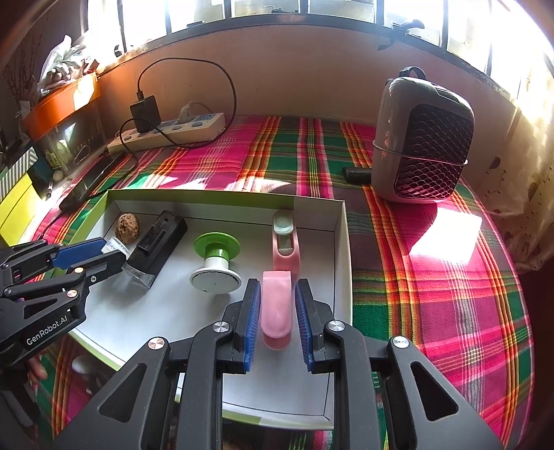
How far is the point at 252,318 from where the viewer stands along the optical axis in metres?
0.085

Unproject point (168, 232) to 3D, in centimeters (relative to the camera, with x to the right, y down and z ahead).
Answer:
(-8.8, 0.0, 16.0)

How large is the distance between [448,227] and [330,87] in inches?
12.34

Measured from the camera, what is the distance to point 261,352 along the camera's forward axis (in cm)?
11.8

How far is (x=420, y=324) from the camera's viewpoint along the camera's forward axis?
0.121 m

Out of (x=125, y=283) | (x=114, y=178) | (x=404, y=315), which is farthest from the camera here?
(x=114, y=178)

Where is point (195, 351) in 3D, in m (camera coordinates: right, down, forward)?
(-0.028, 0.041, 0.062)

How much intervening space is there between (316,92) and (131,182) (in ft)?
1.163

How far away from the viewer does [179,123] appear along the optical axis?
32.2cm

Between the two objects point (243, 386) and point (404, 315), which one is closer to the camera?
point (243, 386)

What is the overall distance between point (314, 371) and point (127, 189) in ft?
0.718

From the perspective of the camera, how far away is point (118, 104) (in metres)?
0.362

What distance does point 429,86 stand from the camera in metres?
0.115

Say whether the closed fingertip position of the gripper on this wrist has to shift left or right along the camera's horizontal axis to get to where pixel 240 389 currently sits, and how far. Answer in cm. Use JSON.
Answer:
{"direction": "left", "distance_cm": 2.2}

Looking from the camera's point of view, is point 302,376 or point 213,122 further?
point 213,122

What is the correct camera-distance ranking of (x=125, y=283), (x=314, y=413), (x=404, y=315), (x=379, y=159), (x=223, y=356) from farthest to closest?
(x=379, y=159) > (x=125, y=283) > (x=404, y=315) > (x=314, y=413) > (x=223, y=356)

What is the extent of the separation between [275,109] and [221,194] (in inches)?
11.94

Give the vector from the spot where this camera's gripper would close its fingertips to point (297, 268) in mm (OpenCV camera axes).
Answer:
(13, -13, 8)

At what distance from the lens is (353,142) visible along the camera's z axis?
302 millimetres

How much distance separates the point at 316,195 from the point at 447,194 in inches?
6.20

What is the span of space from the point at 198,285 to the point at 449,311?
196 mm

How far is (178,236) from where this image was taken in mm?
170

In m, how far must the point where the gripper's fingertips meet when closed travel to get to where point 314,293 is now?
0.030

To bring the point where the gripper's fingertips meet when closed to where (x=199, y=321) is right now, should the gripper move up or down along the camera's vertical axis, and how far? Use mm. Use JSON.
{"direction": "down", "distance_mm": 25}

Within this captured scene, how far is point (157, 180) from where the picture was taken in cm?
23.8

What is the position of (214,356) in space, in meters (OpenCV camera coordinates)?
(-0.021, 0.042, 0.061)

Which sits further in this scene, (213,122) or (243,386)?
(213,122)
